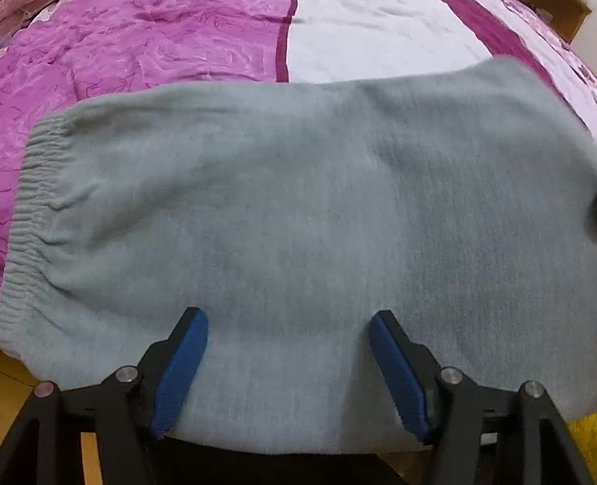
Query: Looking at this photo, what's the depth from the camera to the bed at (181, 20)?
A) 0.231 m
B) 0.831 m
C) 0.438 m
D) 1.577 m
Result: A)
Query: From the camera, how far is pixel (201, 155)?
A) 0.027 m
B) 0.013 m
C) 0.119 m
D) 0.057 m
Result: C)
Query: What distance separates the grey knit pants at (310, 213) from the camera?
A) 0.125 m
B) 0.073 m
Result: A)
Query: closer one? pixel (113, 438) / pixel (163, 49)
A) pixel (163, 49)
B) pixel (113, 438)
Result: B)
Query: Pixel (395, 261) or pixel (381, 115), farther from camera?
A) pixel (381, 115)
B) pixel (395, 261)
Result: A)
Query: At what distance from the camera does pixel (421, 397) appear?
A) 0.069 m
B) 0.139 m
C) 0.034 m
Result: A)
